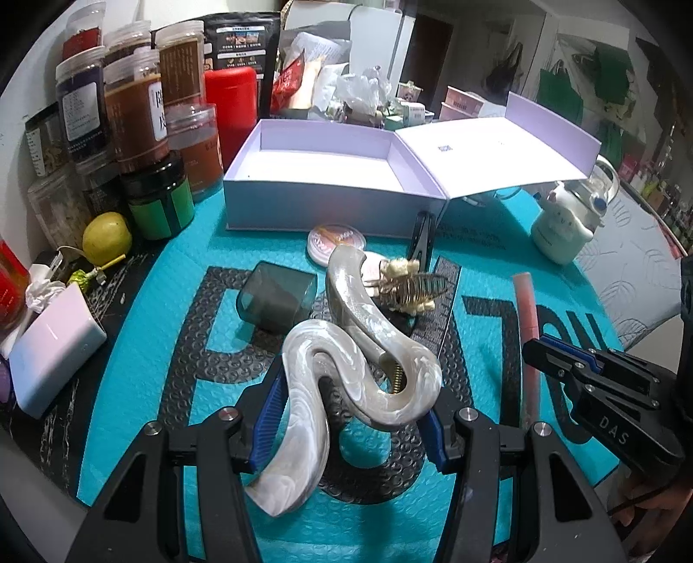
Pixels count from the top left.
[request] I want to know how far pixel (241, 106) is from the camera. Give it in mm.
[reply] 271 millimeters
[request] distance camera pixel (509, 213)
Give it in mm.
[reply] 401 millimeters
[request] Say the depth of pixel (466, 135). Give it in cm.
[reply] 31.5 centimeters
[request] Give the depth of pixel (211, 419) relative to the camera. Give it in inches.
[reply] 2.8 inches
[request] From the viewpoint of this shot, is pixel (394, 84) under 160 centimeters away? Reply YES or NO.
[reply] YES
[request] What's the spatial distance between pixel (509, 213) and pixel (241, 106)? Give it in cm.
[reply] 46.6 centimeters
